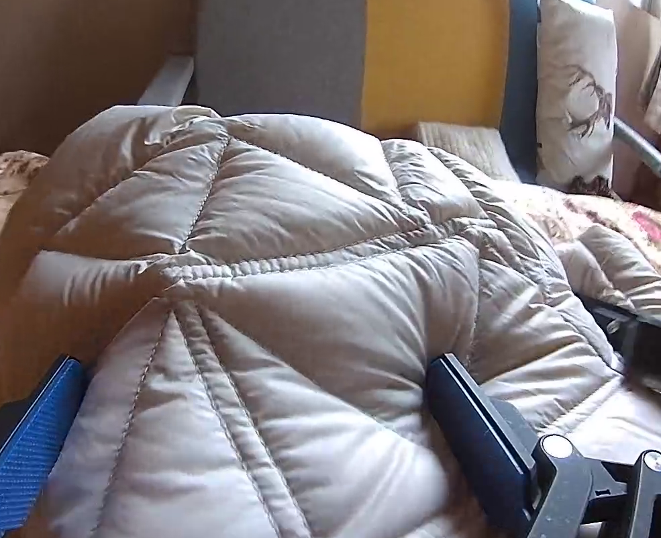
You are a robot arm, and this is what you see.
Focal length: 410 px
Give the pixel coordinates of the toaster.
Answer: I can't answer that: there isn't a toaster in the photo.
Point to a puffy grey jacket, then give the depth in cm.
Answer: (258, 335), 10.2 centimetres
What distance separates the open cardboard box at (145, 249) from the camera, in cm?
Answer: The camera can't see the open cardboard box from here.
